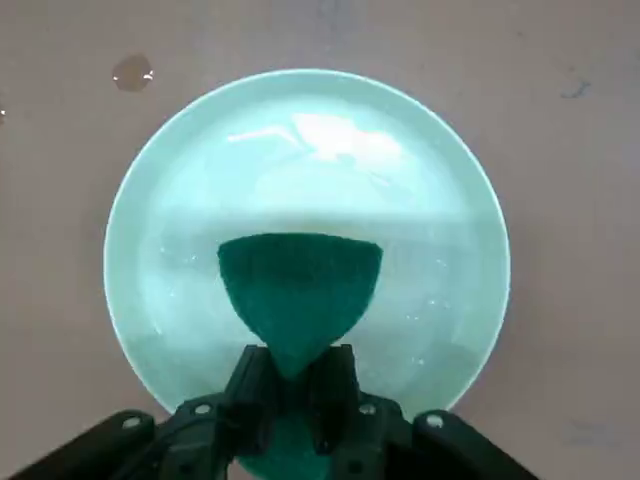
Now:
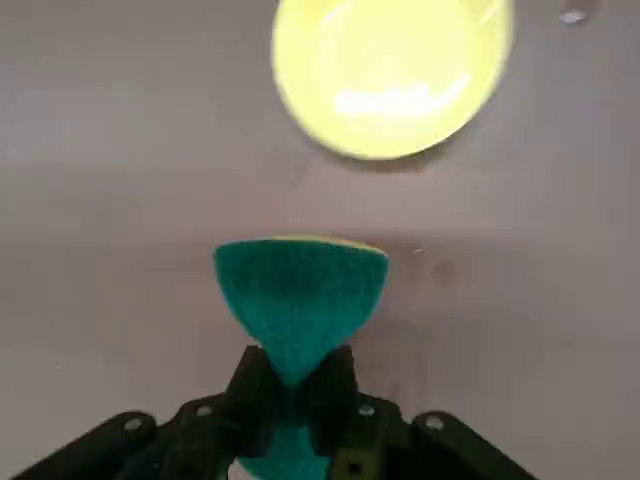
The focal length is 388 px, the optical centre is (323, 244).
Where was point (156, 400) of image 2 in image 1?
out of view
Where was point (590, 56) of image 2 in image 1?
[5, 164]
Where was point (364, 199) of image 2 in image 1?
out of view
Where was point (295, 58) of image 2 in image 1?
out of view
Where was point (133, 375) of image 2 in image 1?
out of view
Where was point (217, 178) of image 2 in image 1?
out of view
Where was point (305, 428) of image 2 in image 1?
moved
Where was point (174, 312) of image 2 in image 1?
out of view
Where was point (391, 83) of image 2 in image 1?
out of view
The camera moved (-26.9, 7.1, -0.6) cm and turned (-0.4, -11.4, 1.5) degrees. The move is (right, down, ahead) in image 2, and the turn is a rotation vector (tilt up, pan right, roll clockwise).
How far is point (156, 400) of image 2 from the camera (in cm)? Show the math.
Same point in image 1: out of view, so can't triangulate
Estimated depth ~ 31.9 cm
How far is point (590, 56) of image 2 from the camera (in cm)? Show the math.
Same point in image 1: (5, 164)
Lens distortion: small
Without the rotation = (5, 164) rotated by (0.4, 11.4, -1.5) degrees = (115, 178)
Disparity in x = 115 - 590 = -475 px
Pixels from centre = 115 - 323 = -208 px
Depth = (focal length * move right - pixels from centre * move ahead) / disparity = (388 * (-26.9) - (-208) * (-0.6)) / (-475) = (-10437.2 - 124.8) / (-475) = -10562 / (-475) = 22.2 cm
